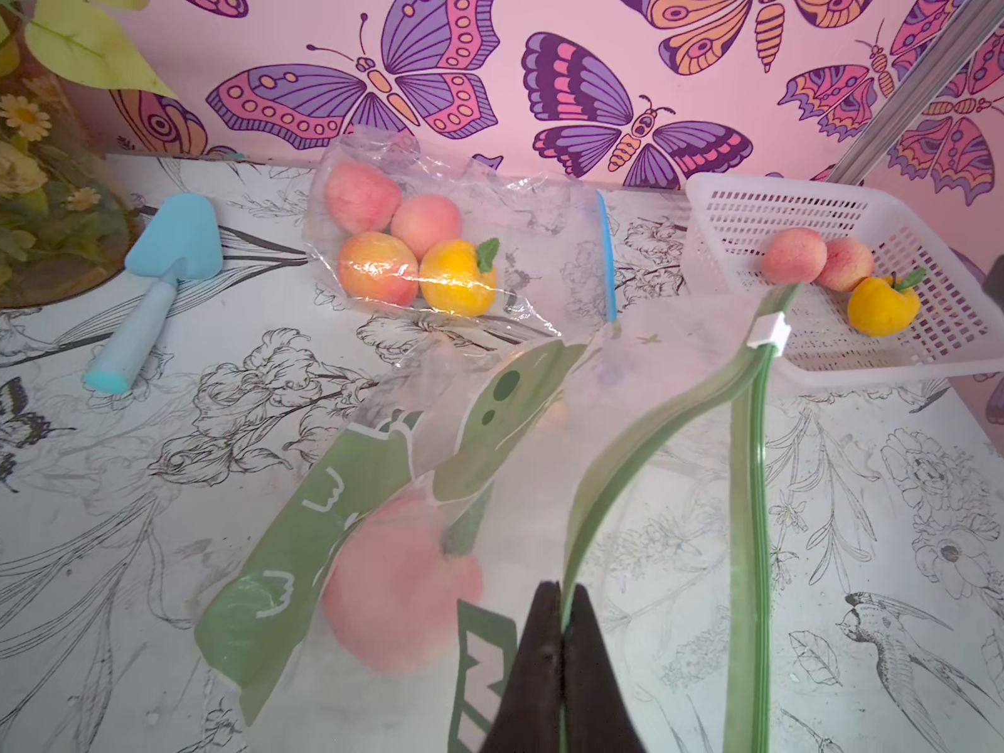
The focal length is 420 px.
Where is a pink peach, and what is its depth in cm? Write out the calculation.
Location: (364, 194)
Opposite edges: (342, 228), (376, 168)
Apparent size = sqrt((376 - 342)^2 + (228 - 168)^2) = 69 px
Real size: about 6.3 cm
Depth = focal length * real size / apparent size = 420 * 6.3 / 69 = 38.3 cm
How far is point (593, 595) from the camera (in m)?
0.33
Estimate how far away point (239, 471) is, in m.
0.32
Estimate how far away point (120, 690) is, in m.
0.25
